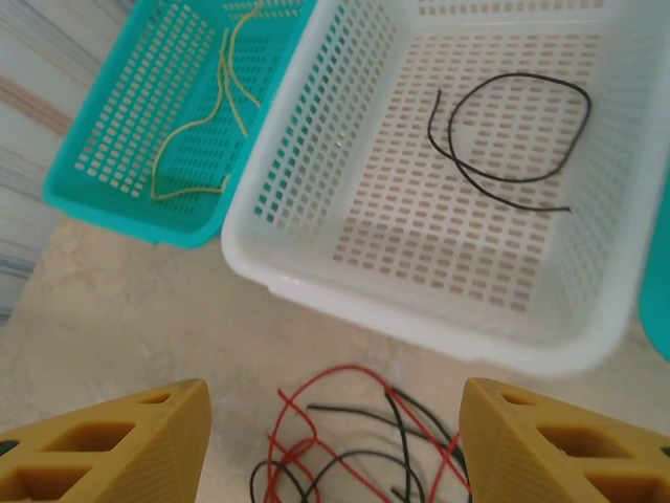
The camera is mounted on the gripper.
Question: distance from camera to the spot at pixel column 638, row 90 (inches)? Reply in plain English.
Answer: The camera sees the spot at pixel column 638, row 90 at a depth of 10.2 inches.

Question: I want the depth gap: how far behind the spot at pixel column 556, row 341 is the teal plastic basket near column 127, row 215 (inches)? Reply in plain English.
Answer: Compared with the spot at pixel column 556, row 341, the teal plastic basket near column 127, row 215 is farther from the lens by 6.7 inches.

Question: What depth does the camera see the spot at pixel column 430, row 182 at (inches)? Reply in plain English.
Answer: From where the picture was taken, the spot at pixel column 430, row 182 is about 14.6 inches away.

